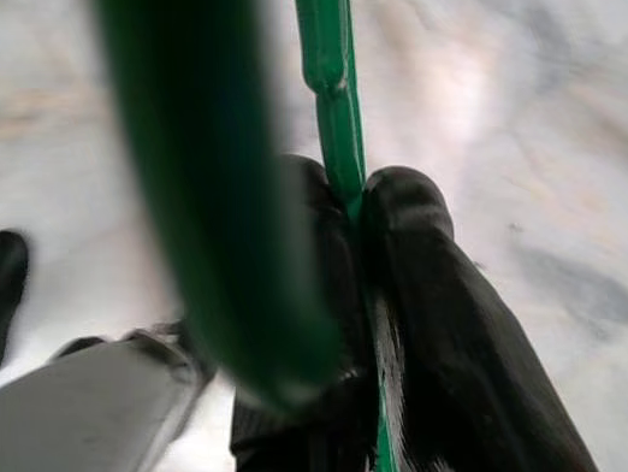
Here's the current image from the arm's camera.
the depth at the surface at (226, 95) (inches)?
4

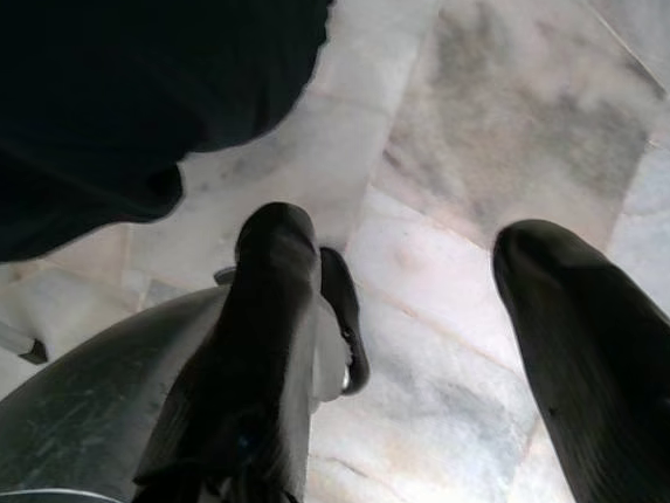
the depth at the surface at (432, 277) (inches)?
24

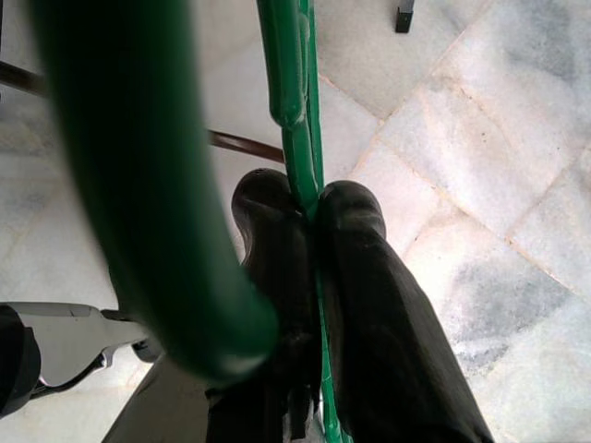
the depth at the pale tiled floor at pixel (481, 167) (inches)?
24

